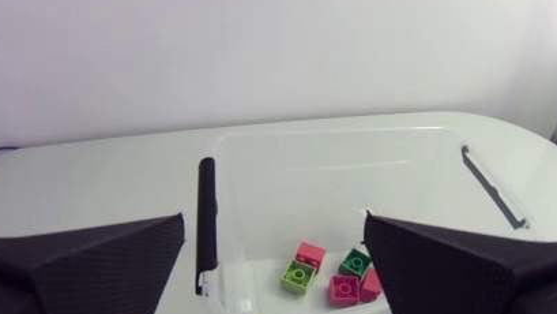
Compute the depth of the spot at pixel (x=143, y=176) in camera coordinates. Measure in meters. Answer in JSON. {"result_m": 0.485}
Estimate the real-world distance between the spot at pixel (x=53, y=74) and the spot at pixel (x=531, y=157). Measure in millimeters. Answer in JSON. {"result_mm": 1085}
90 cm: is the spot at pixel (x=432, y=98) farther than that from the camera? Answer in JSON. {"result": false}
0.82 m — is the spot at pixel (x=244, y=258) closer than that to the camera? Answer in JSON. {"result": true}
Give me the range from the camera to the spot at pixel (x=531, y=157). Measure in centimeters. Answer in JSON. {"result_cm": 59.0}
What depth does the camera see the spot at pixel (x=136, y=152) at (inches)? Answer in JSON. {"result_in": 21.0}
